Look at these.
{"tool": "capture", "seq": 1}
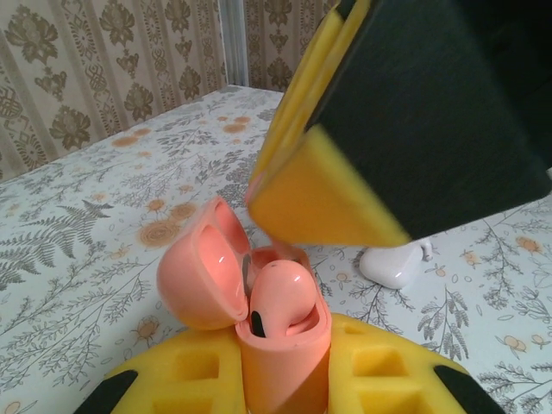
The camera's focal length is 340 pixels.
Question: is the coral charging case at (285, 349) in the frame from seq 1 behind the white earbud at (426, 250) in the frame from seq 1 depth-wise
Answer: no

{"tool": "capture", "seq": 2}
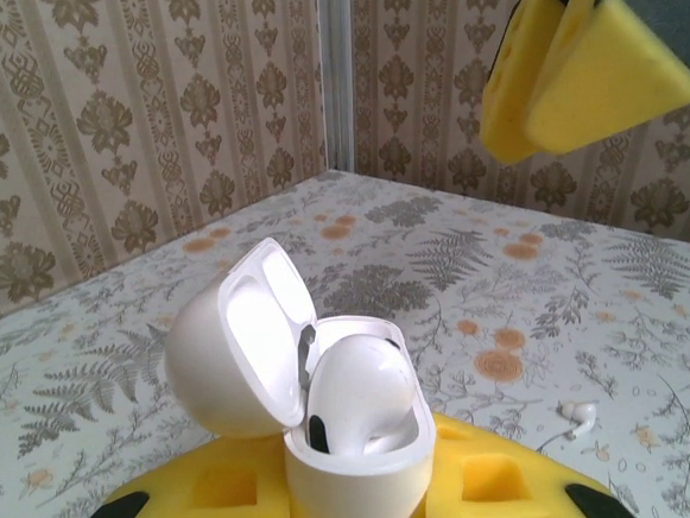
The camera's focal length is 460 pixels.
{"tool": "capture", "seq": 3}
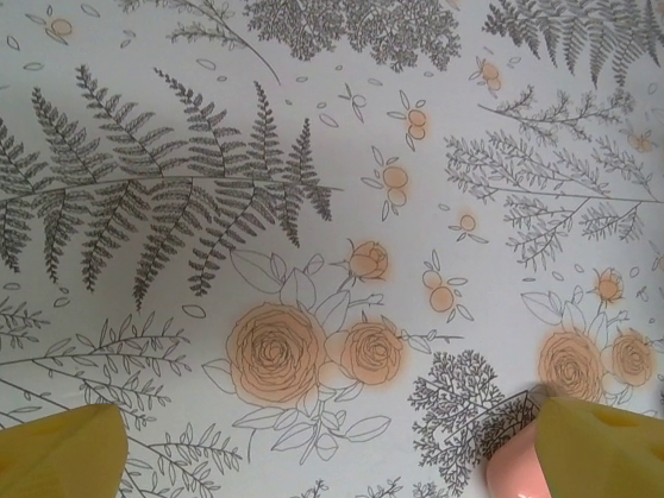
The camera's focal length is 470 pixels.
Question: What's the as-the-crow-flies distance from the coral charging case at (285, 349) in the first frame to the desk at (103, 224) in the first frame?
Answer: around 0.364 metres

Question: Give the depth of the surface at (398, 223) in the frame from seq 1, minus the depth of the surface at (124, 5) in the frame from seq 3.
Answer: -0.128 metres

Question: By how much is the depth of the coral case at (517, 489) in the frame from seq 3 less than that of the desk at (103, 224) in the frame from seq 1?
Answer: 0.188 metres

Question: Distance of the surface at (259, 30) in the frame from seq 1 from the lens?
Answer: around 0.768 metres

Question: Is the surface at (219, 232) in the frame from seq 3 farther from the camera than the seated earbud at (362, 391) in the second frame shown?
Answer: yes

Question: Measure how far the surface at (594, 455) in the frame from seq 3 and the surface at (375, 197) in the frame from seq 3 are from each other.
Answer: around 0.152 metres

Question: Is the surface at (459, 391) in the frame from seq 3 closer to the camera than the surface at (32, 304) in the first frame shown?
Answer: yes

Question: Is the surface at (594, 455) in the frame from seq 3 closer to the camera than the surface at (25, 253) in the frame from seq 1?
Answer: yes

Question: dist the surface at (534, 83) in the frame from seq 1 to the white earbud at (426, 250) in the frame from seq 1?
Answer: around 0.278 metres

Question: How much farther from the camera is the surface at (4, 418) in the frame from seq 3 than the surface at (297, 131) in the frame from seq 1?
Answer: 0.070 metres

